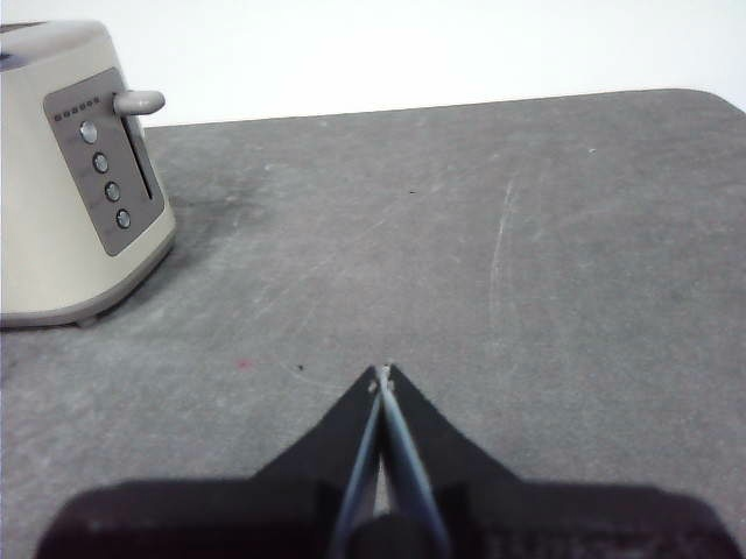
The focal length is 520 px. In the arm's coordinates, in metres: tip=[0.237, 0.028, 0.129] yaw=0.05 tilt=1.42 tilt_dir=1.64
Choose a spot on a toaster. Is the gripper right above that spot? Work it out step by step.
Toaster: pixel (70, 175)
Spot straight below the gripper: below the picture
Offset right in the picture: about -0.195 m
Offset up in the picture: about 0.222 m
Picture right, in the arm's axes = (cos(yaw), sin(yaw)) = (cos(0.05), sin(0.05)) = (0.999, 0.050)
Picture up, in the arm's axes = (-sin(yaw), cos(yaw)) = (-0.050, 0.999)
Move = offset right * picture right + offset up * picture up = -0.195 * (0.999, 0.050) + 0.222 * (-0.050, 0.999) = (-0.206, 0.212) m
Goal = tip + move = (0.237, 0.028) + (-0.206, 0.212) = (0.031, 0.240) m
Length of the move = sqrt((-0.206)^2 + 0.212^2) = 0.296 m
Lined up (within 0.02 m)? 0.296 >= 0.02, so no
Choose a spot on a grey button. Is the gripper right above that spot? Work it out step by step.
Grey button: pixel (89, 133)
Spot straight below the gripper: below the picture
Offset right in the picture: about -0.189 m
Offset up in the picture: about 0.246 m
Picture right, in the arm's axes = (cos(yaw), sin(yaw)) = (cos(0.05), sin(0.05)) = (0.999, 0.050)
Picture up, in the arm's axes = (-sin(yaw), cos(yaw)) = (-0.050, 0.999)
Move = offset right * picture right + offset up * picture up = -0.189 * (0.999, 0.050) + 0.246 * (-0.050, 0.999) = (-0.201, 0.236) m
Goal = tip + move = (0.237, 0.028) + (-0.201, 0.236) = (0.036, 0.264) m
Length of the move = sqrt((-0.201)^2 + 0.236^2) = 0.310 m
Lined up (within 0.02 m)? 0.310 >= 0.02, so no
